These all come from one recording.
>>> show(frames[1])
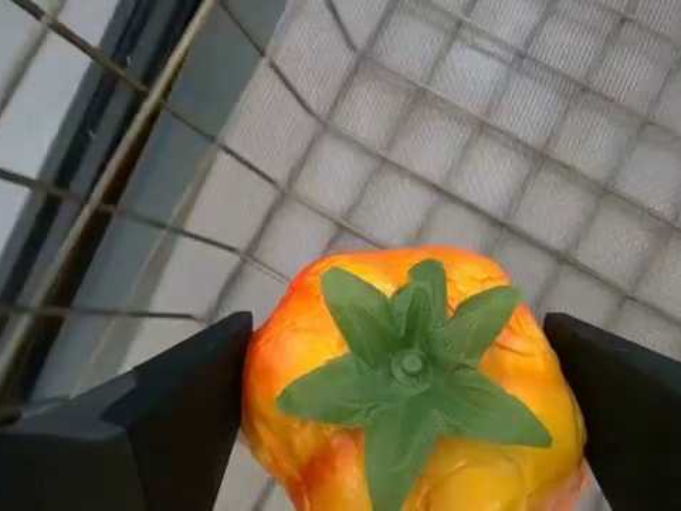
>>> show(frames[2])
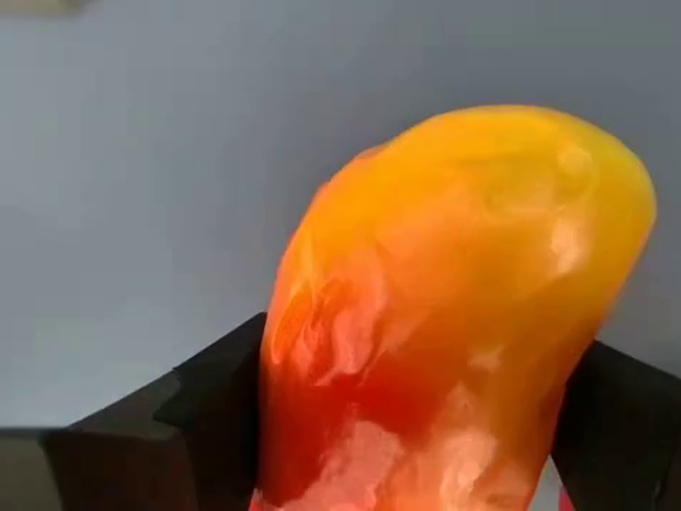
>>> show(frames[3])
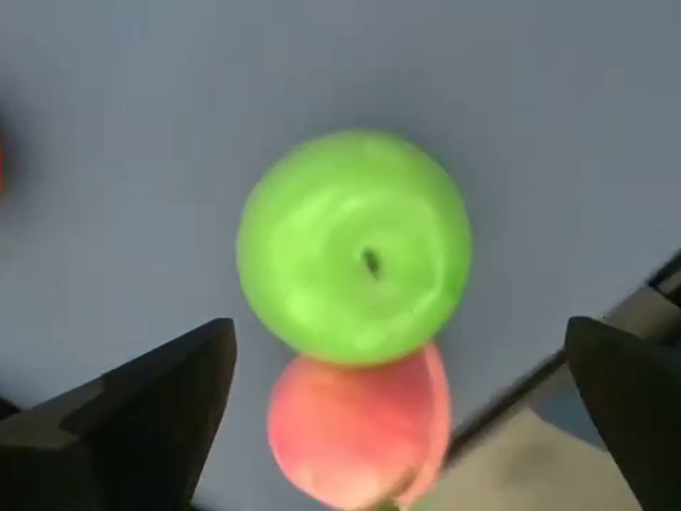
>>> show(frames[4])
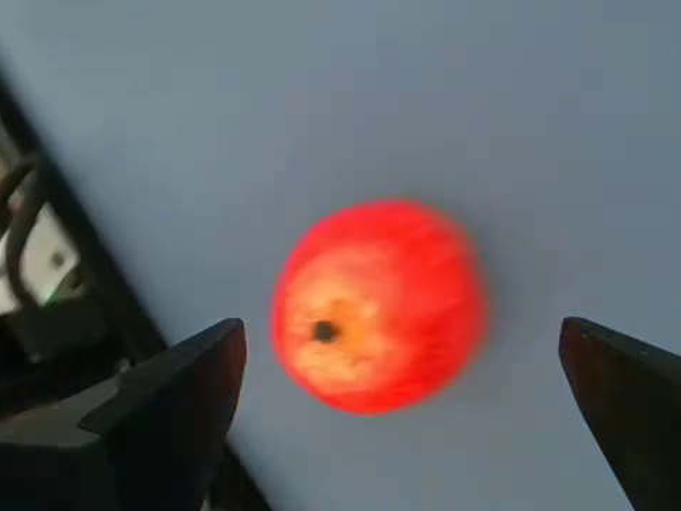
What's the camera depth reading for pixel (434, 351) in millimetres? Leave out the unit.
151
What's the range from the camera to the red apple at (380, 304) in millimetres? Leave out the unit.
149
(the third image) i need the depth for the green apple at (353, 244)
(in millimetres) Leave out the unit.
136
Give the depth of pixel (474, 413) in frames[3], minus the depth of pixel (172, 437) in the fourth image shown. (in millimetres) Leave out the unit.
157
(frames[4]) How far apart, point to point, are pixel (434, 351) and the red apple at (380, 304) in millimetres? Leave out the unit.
24
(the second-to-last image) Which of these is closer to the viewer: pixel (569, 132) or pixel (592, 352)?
pixel (592, 352)
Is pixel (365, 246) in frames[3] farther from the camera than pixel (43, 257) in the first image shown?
no
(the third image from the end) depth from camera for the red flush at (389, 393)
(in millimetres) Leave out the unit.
73
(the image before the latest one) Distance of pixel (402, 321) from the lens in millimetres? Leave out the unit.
140
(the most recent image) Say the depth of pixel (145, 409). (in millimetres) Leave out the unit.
68
